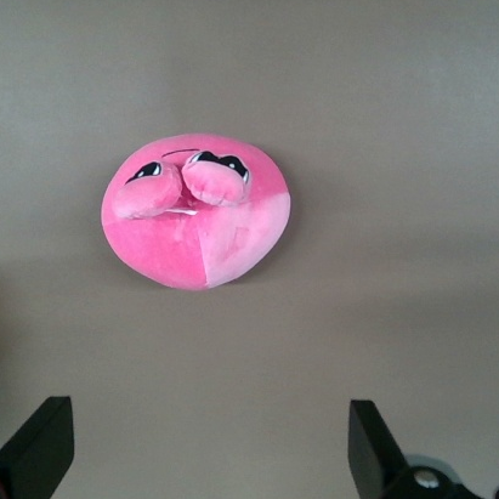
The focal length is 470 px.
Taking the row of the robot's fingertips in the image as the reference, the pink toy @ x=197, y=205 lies above it.
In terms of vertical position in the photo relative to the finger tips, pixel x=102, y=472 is further down.
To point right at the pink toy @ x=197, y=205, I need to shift 29 millimetres to the left and 62 millimetres up.
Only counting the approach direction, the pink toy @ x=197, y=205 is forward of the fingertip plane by 248 millimetres.
